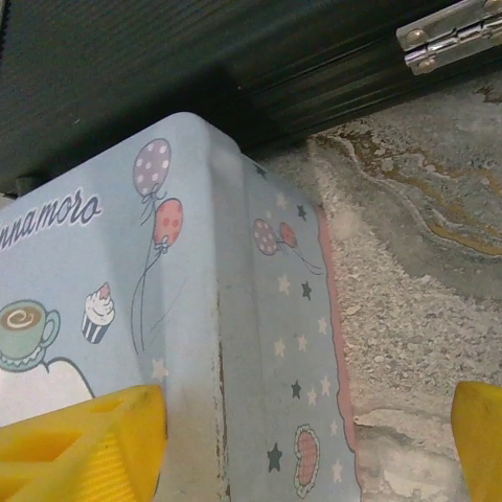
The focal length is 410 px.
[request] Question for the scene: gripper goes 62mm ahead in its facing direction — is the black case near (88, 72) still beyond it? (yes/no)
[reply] yes
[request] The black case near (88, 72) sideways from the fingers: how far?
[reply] 89mm to the left
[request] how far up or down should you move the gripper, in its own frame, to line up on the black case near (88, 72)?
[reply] 68mm up
